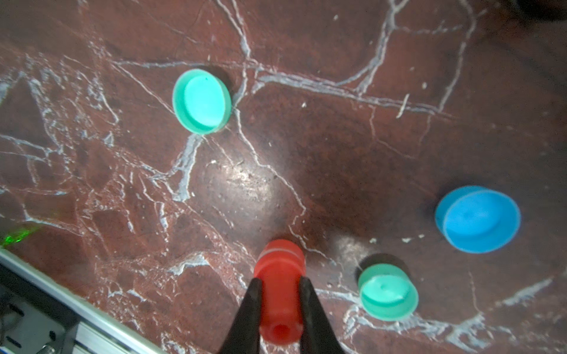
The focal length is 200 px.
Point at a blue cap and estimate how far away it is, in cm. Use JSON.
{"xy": [477, 214], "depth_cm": 8.8}
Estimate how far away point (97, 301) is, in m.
0.16
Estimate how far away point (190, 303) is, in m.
0.14
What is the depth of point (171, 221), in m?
0.12
